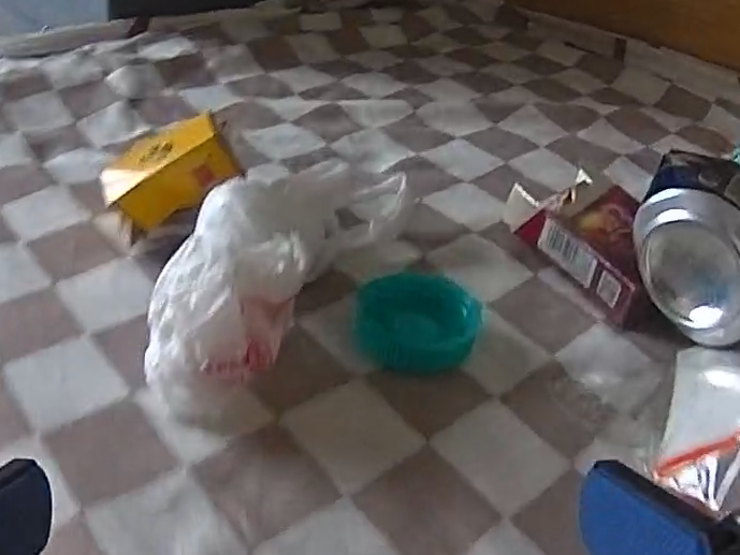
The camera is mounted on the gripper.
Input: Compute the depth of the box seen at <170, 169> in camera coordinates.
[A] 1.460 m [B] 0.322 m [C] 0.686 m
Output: [B] 0.322 m
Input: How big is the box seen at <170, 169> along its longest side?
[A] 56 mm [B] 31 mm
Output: [A] 56 mm
